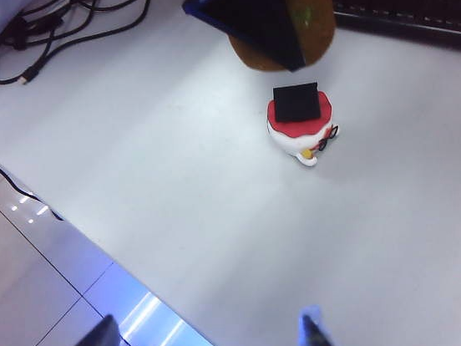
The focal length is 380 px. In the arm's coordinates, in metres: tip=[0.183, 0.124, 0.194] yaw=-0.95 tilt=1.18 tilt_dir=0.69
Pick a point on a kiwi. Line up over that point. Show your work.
Kiwi: at (316, 20)
Going straight down, the gripper lands: below the picture
Gap right in the picture ≈ 0.043 m
Gap up in the picture ≈ 0.189 m
Picture right, in the arm's axes = (cos(yaw), sin(yaw)) = (cos(-0.95), sin(-0.95)) = (0.582, -0.813)
Picture up, in the arm's axes = (-sin(yaw), cos(yaw)) = (0.813, 0.582)
Move = gap right * picture right + gap up * picture up = 0.043 * (0.582, -0.813) + 0.189 * (0.813, 0.582) = (0.179, 0.075) m
Goal = tip + move = (0.183, 0.124) + (0.179, 0.075) = (0.362, 0.199) m
Distance to move = sqrt(0.179^2 + 0.075^2) = 0.194 m
Lined up before moving (within 0.02 m)? 0.194 >= 0.02, so no
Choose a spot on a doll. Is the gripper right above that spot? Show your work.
Doll: at (299, 125)
Going straight down, the gripper lands: below the picture
Gap right in the picture ≈ 0.028 m
Gap up in the picture ≈ 0.175 m
Picture right, in the arm's axes = (cos(yaw), sin(yaw)) = (cos(-0.95), sin(-0.95)) = (0.582, -0.813)
Picture up, in the arm's axes = (-sin(yaw), cos(yaw)) = (0.813, 0.582)
Move = gap right * picture right + gap up * picture up = 0.028 * (0.582, -0.813) + 0.175 * (0.813, 0.582) = (0.159, 0.079) m
Goal = tip + move = (0.183, 0.124) + (0.159, 0.079) = (0.342, 0.203) m
Distance to move = sqrt(0.159^2 + 0.079^2) = 0.178 m
Lined up (within 0.02 m)? 0.178 >= 0.02, so no
